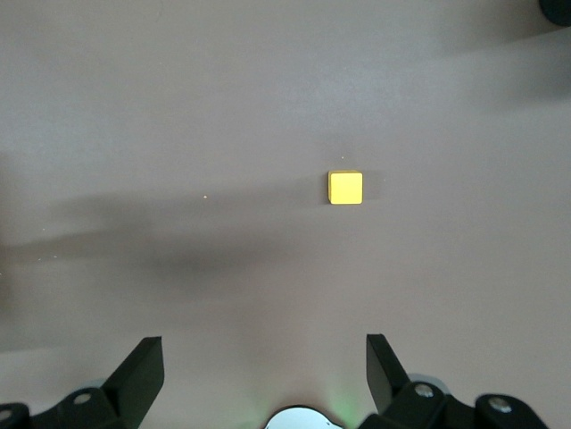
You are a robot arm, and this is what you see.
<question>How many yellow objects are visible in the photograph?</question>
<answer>There is one yellow object.</answer>
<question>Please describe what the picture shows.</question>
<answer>The picture shows a small yellow block on a plain grey surface, with two black gripper fingers at the bottom edge, a partly visible white rounded shape between them and a dark object in the upper right corner.</answer>
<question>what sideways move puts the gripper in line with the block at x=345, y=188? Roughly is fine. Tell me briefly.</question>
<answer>Something like 106mm right.</answer>
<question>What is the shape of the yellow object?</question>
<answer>A cube</answer>
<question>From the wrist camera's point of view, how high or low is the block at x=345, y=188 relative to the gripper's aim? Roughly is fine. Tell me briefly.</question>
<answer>59mm up in the tool frame.</answer>
